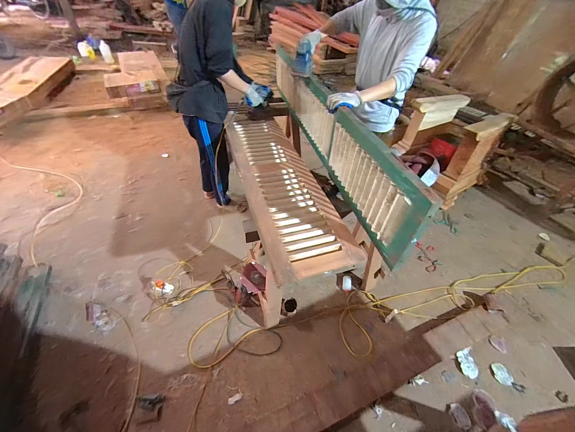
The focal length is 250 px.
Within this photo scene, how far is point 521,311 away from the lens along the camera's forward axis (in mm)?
1529

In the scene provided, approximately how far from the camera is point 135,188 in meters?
2.108

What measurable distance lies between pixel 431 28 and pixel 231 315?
1.688 m

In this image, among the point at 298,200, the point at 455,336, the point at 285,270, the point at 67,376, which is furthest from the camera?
the point at 455,336

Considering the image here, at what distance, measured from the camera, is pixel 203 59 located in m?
1.202

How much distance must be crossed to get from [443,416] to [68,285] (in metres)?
2.098

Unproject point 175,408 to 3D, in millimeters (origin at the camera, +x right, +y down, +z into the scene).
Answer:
(-508, 875, 1121)

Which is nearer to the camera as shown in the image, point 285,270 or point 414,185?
point 414,185

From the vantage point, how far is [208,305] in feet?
4.732

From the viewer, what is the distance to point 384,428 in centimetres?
114.2

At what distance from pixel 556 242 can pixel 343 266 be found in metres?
2.244

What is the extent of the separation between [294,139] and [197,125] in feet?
2.934

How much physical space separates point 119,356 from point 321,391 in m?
1.033

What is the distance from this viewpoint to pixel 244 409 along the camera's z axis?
114.2 cm

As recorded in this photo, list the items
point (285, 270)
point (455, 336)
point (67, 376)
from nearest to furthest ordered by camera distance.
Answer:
point (285, 270), point (67, 376), point (455, 336)

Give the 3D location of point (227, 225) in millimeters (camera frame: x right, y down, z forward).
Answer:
(-425, 69, 1758)

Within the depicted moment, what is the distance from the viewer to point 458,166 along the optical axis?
1994mm

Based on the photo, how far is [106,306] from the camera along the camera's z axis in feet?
4.571

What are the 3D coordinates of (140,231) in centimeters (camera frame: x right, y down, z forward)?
(-107.3, 11.6, 180.5)

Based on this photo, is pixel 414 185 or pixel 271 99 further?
pixel 271 99

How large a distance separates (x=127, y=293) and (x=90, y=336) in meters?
0.252

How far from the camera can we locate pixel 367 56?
128.9 cm

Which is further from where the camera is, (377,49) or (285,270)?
(377,49)
